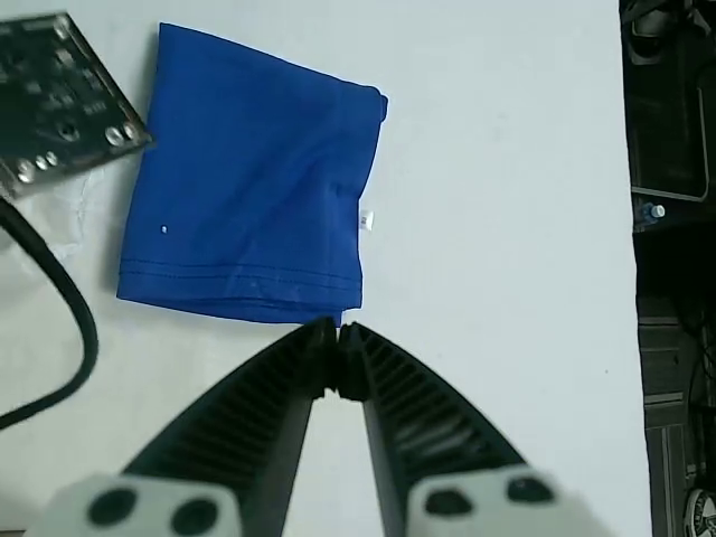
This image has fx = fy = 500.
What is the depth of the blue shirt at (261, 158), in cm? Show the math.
True size ≈ 16.5 cm
Edges: (234, 319), (279, 59)
Size in pixels = sqrt((279 - 234)^2 + (319 - 59)^2) = 264 px
Distance from the camera = focal length * true size / size in pixels = 500 * 16.5 / 264 = 31.2 cm
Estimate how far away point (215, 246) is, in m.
0.287
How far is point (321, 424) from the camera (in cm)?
32.6
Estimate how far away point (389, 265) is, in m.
0.362
